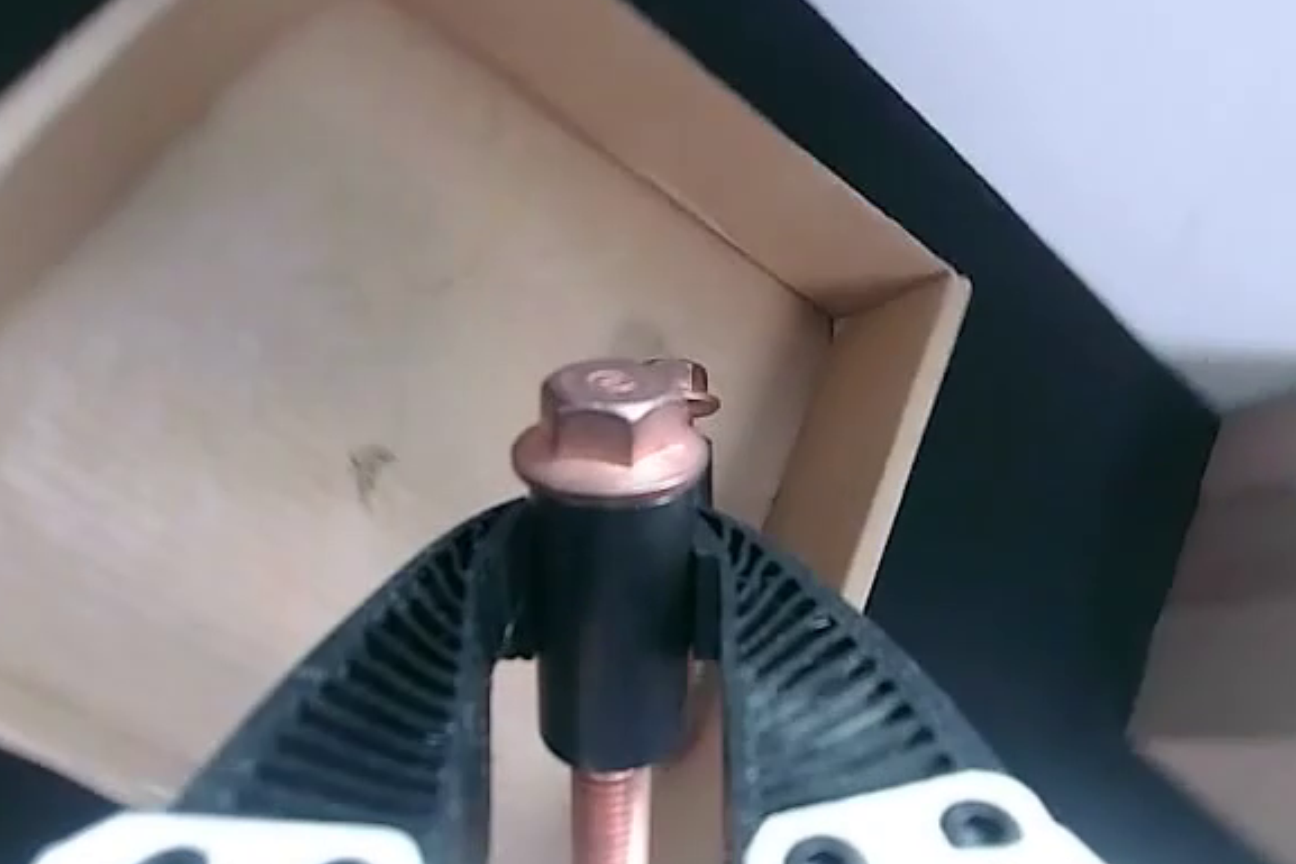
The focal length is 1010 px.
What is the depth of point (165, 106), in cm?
17.5
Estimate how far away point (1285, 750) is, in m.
0.239
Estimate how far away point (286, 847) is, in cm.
7.4
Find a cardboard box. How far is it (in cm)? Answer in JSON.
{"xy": [1261, 714], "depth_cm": 24.6}
